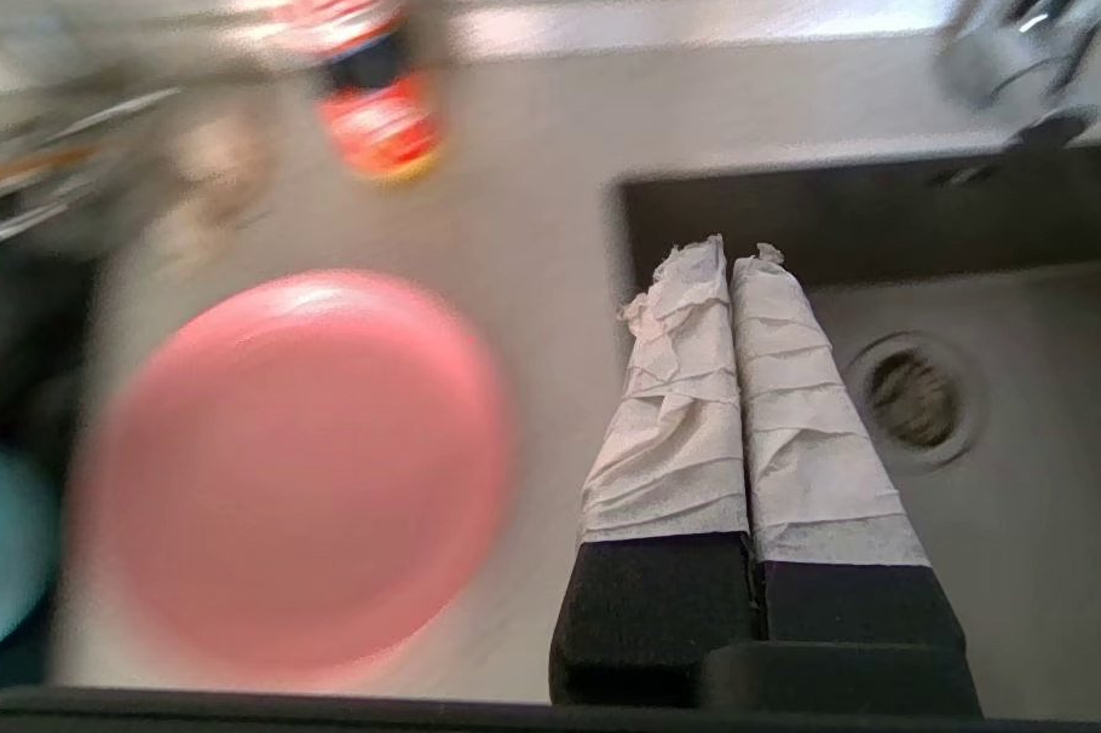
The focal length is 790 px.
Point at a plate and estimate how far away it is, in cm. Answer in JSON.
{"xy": [292, 467], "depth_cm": 41.0}
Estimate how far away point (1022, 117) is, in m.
0.474
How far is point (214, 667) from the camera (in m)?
0.361
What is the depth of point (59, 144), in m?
0.403
